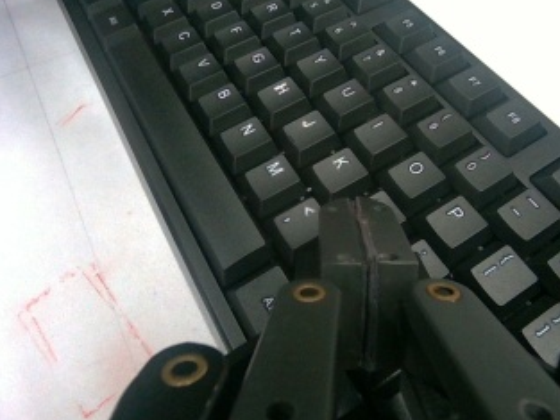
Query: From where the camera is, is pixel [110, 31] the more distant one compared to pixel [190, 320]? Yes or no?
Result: Yes.
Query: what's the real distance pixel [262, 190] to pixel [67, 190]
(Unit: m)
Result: Approx. 0.080 m.
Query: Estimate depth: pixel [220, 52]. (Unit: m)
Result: Approx. 0.155 m.
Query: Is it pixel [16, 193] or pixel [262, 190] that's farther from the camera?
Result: Pixel [16, 193].
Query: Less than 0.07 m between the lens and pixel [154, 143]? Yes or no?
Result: No.
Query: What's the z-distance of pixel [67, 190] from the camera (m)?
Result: Approx. 0.153 m.
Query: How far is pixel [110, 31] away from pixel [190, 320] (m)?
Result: Approx. 0.124 m.
